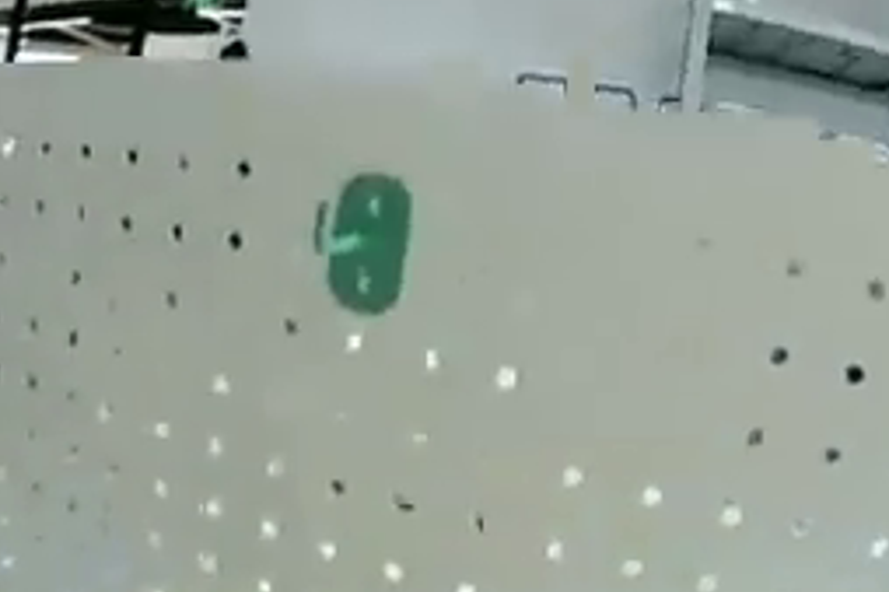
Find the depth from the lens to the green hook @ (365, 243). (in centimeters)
It's about 23.3 cm away.
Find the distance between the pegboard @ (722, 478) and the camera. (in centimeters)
The depth is 20.8 cm.
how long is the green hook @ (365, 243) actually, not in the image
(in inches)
I'd say 1.8 in.
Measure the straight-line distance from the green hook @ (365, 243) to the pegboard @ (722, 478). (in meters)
Best guess: 0.133 m.
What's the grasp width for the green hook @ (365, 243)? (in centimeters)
About 3.2 cm across.
